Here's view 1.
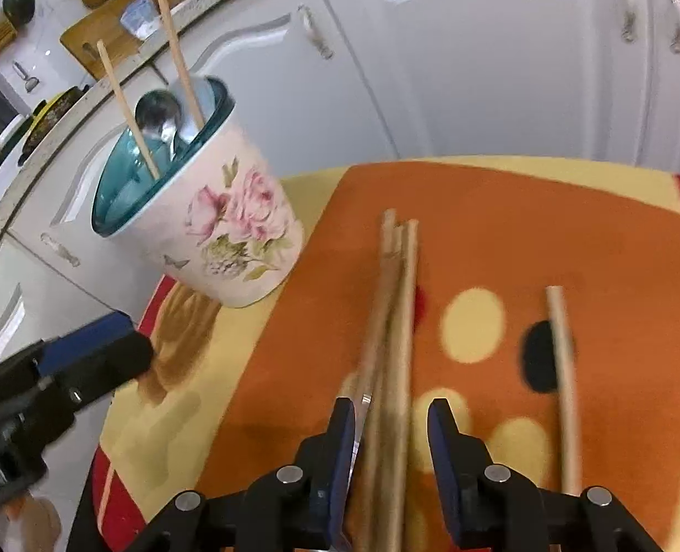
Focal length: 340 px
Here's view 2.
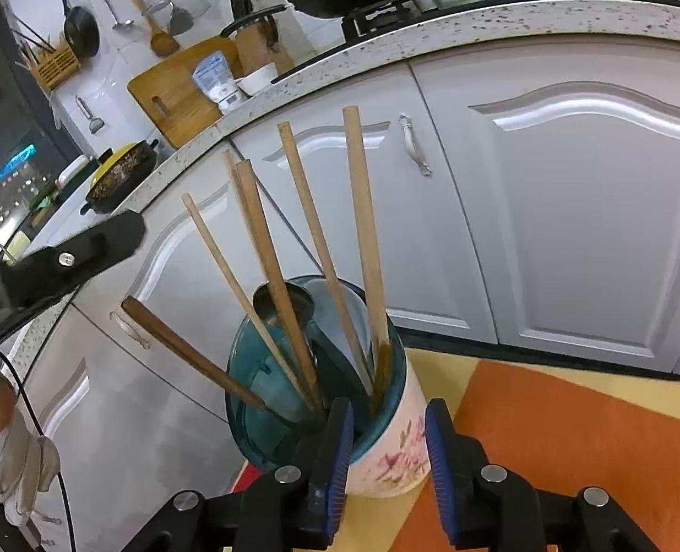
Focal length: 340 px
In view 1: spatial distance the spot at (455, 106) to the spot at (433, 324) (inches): 18
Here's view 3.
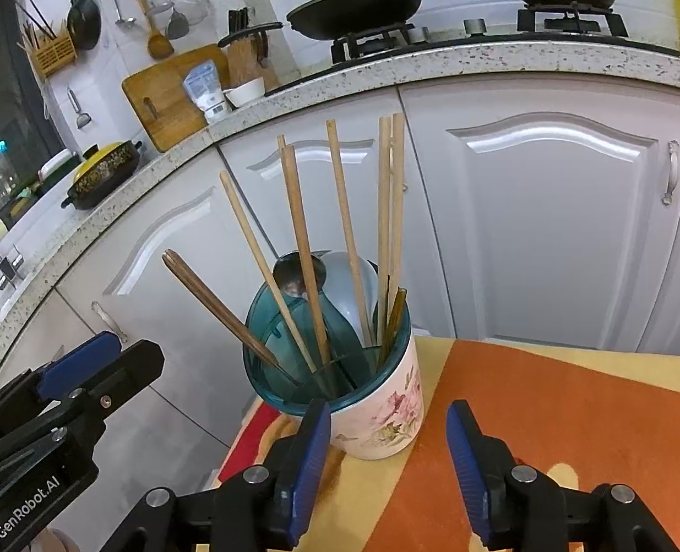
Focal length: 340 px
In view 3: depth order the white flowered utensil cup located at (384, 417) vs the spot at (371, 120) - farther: spot at (371, 120)
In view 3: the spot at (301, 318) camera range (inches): 11
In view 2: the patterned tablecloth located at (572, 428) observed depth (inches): 7
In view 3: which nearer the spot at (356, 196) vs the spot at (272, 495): spot at (272, 495)
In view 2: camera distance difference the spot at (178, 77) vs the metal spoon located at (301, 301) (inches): 23
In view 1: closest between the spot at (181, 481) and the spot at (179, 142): spot at (181, 481)
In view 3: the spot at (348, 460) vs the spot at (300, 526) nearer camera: spot at (300, 526)
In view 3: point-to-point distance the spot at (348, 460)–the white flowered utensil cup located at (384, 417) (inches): 4
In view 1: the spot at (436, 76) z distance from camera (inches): 18
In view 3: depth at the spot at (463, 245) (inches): 24
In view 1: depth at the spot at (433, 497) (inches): 5
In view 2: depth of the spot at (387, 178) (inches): 22
